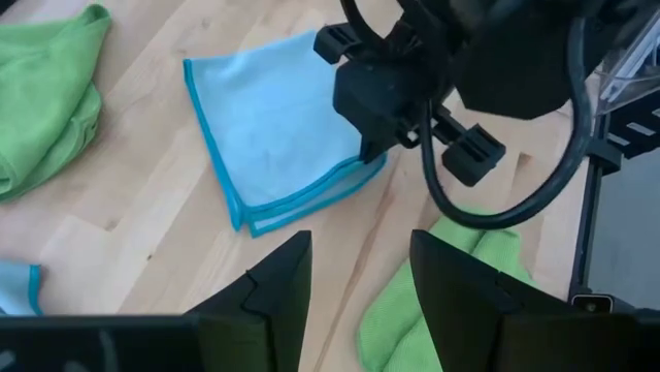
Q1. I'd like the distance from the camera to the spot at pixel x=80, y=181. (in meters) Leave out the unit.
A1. 0.335

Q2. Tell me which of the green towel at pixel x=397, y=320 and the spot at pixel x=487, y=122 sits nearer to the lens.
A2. green towel at pixel x=397, y=320

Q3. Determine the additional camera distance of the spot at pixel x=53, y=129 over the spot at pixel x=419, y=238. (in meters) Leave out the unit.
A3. 0.226

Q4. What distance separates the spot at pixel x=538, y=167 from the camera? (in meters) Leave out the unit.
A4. 0.415

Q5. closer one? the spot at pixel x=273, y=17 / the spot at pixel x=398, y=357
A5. spot at pixel x=398, y=357

